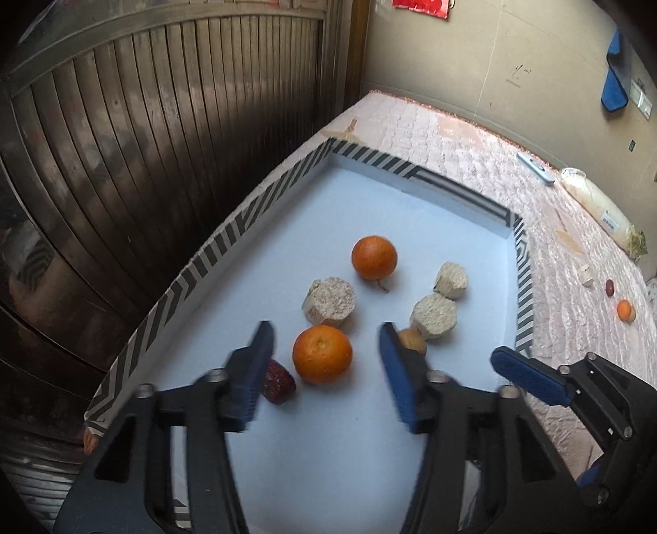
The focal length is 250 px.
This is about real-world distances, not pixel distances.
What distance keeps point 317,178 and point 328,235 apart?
0.258ft

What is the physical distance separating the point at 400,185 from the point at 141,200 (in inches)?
11.22

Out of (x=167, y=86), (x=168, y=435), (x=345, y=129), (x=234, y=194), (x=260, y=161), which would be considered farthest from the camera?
(x=260, y=161)

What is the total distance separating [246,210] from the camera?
0.18 metres

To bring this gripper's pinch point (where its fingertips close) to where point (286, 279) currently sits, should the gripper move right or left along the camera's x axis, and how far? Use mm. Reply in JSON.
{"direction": "left", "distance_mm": 28}

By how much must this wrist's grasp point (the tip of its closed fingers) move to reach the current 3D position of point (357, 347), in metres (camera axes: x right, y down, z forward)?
(0.022, 0.016, 0.027)

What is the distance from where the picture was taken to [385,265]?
0.17 m

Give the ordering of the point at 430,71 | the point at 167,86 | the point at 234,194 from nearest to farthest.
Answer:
1. the point at 167,86
2. the point at 234,194
3. the point at 430,71

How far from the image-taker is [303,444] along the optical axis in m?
0.12

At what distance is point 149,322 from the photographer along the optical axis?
12.1cm

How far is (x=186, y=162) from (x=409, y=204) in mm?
272

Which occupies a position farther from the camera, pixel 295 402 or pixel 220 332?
pixel 220 332

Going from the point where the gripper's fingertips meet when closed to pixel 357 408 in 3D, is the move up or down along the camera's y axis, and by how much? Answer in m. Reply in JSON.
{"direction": "down", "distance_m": 0.049}

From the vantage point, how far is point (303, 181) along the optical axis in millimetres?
235

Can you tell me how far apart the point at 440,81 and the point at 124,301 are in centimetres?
89.9

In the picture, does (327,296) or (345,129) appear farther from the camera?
(345,129)

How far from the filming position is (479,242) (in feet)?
0.72

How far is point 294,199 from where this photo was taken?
23.0 cm

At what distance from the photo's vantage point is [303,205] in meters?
0.23

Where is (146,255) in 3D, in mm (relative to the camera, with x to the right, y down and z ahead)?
(-215, -16, 251)

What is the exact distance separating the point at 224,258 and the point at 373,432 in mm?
153

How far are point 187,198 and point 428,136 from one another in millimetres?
392

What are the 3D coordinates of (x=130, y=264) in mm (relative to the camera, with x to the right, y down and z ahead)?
(-223, -5, 228)

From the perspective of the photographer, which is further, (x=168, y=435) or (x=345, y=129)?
(x=345, y=129)

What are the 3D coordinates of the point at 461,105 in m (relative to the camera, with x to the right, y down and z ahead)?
(0.422, -0.503, 0.578)

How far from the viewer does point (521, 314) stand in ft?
0.49

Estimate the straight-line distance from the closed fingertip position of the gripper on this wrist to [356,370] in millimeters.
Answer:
39
